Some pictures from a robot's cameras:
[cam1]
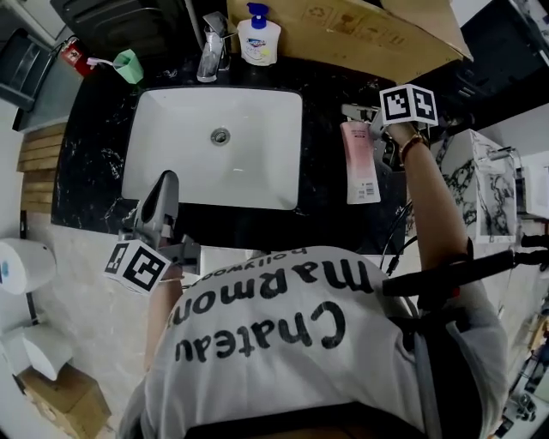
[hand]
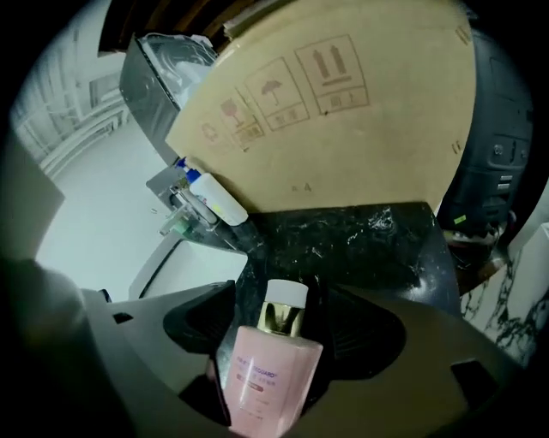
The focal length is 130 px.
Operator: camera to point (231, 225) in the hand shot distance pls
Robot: About 32.9 cm.
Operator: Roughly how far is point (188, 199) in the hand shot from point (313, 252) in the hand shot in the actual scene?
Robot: Best guess: 33.3 cm.
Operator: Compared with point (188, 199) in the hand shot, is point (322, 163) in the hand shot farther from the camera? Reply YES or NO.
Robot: NO.
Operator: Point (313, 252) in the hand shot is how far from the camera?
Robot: 17.6 cm, roughly.
